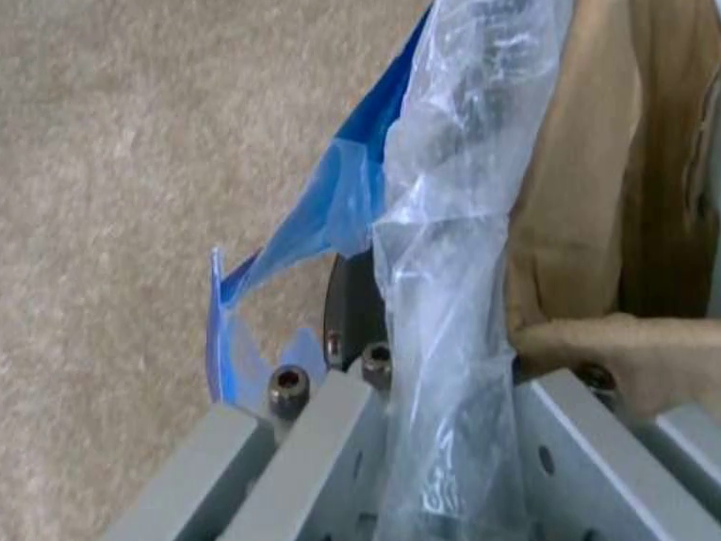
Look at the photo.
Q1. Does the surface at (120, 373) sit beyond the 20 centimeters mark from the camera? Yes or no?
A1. Yes.

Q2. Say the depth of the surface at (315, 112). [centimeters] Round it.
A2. About 42 centimeters.

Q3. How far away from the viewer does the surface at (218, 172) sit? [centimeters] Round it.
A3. About 41 centimeters.

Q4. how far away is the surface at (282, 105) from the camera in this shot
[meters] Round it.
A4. About 0.42 meters.

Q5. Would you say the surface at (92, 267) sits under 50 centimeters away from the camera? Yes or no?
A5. Yes.

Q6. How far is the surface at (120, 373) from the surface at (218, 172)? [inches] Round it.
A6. About 6 inches.

